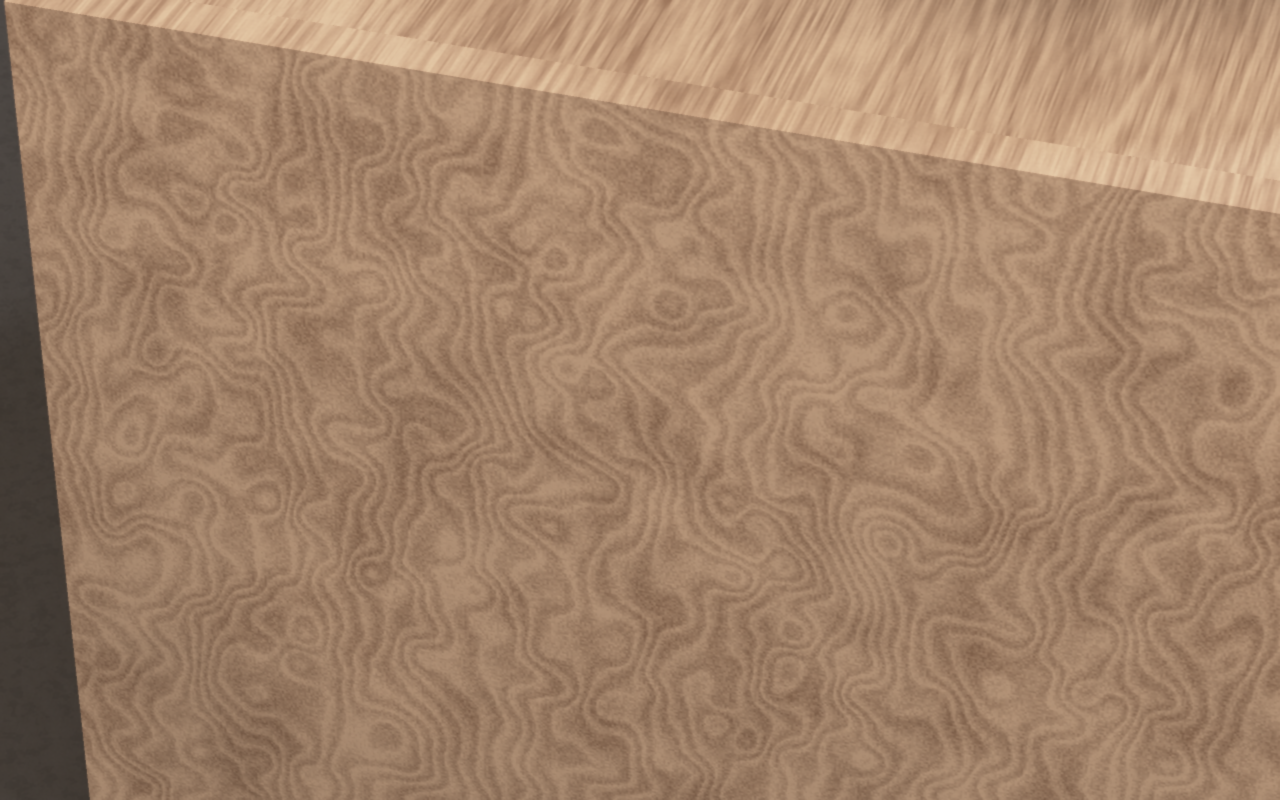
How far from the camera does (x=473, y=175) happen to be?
0.542 meters

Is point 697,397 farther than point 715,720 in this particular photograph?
No

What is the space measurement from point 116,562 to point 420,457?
0.227ft

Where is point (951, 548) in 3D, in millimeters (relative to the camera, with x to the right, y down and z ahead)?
(51, 24, 556)

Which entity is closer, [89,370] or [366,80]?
[366,80]

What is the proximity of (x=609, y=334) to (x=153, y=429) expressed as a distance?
0.090 m

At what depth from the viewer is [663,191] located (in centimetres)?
53.3

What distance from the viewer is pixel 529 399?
56.4cm

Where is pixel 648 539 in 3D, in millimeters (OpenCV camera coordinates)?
(1, 23, 574)

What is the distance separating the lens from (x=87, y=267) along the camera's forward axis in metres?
0.576

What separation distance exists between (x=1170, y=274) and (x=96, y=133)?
176 mm

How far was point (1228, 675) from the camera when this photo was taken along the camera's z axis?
55.4 cm

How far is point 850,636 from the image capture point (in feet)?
1.879

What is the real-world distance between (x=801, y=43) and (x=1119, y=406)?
0.077 meters

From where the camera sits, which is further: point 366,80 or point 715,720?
point 715,720

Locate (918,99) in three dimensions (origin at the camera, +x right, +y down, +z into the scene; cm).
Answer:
(4.3, -4.7, 53.0)

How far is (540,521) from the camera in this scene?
57.8 cm

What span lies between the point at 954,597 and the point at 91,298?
0.154m

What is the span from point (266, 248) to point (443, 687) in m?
0.092

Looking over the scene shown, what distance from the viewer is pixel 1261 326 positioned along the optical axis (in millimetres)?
515

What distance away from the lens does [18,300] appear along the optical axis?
2.698 feet
